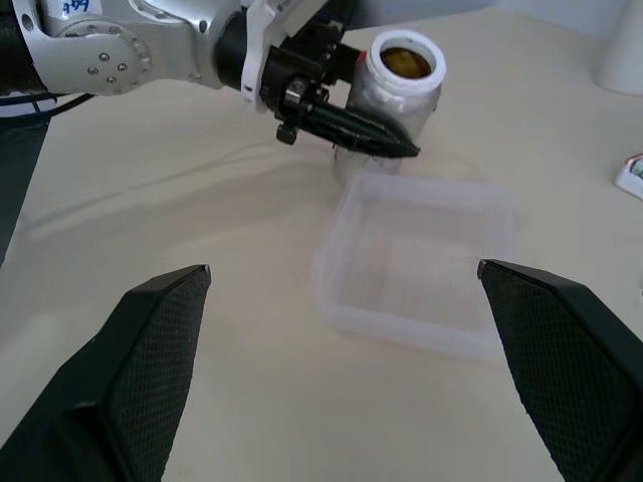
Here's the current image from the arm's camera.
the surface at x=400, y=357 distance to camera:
0.216 meters
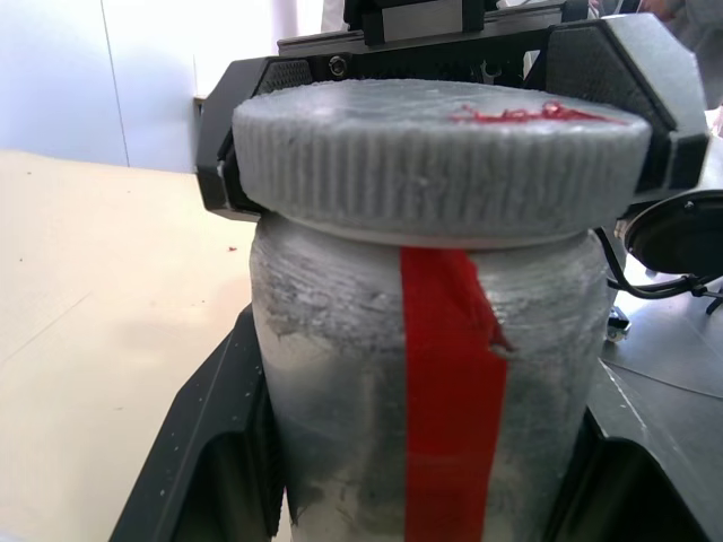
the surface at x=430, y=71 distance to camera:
0.103 meters
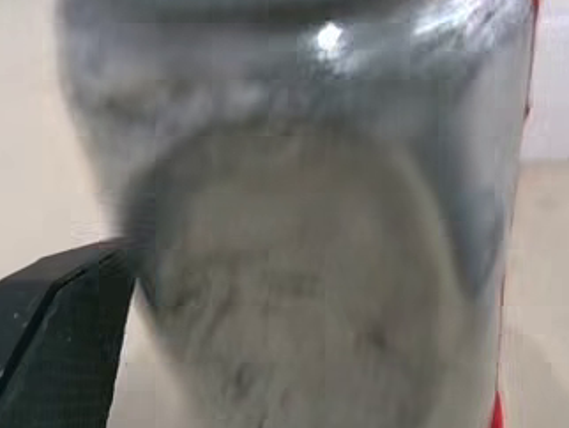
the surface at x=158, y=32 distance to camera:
0.059 meters
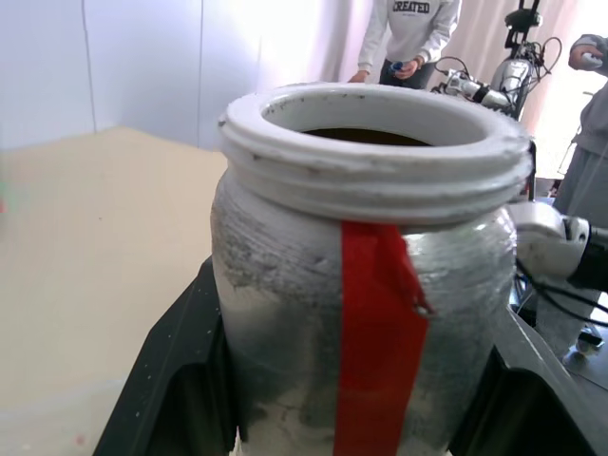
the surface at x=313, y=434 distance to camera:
0.061 meters
